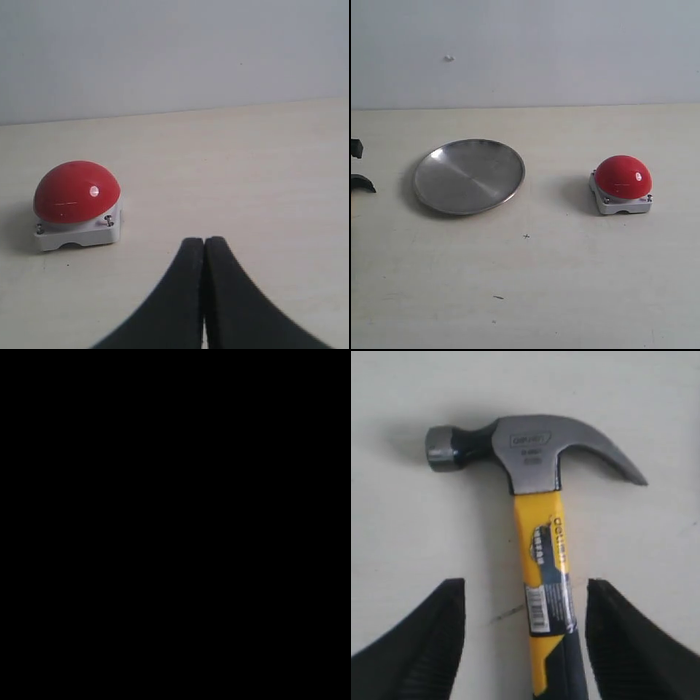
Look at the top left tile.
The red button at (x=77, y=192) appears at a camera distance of 14.2 inches.
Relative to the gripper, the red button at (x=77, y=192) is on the left.
